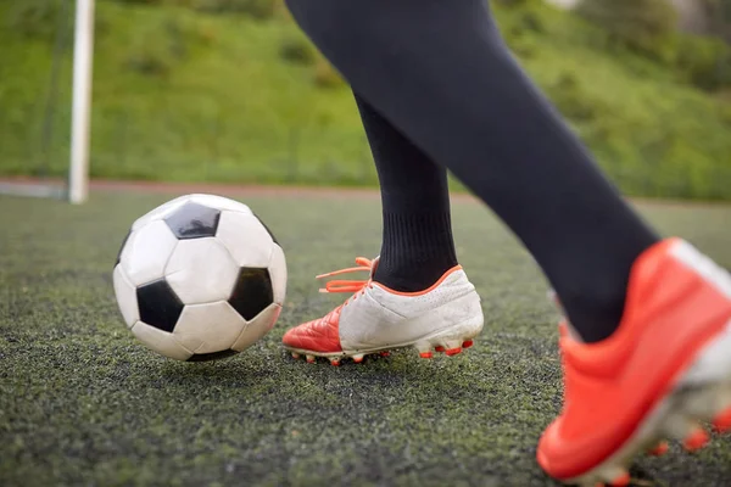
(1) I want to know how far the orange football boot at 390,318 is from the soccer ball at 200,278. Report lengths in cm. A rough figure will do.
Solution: 25
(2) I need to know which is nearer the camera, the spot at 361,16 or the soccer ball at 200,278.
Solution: spot at 361,16
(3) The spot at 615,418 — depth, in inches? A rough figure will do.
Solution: 39
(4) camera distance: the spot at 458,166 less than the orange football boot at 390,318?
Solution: Yep
